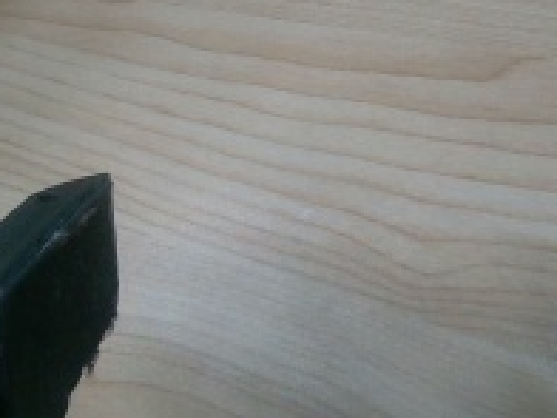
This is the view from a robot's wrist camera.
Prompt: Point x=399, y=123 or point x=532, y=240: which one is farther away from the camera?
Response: point x=399, y=123

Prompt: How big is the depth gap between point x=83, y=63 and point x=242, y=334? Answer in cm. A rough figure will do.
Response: ~7cm

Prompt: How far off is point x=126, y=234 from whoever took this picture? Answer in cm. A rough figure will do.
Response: ~15cm

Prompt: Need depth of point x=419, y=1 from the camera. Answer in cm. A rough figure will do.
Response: ~19cm

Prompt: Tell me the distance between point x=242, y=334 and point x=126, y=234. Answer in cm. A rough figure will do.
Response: ~4cm

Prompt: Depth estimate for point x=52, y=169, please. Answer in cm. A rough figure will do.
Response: ~17cm

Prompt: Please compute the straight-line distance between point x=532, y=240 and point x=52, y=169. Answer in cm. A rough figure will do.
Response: ~12cm

